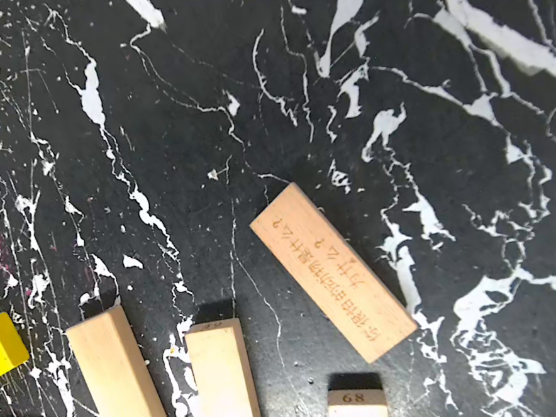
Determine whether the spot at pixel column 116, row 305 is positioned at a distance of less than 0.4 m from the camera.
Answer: yes
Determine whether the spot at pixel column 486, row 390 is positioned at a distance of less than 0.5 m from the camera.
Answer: yes
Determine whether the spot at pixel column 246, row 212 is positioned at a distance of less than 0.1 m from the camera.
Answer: no
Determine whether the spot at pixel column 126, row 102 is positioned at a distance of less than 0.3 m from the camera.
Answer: yes
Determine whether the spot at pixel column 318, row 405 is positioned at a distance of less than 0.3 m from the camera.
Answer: yes
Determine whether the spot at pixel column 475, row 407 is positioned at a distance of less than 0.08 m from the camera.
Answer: no
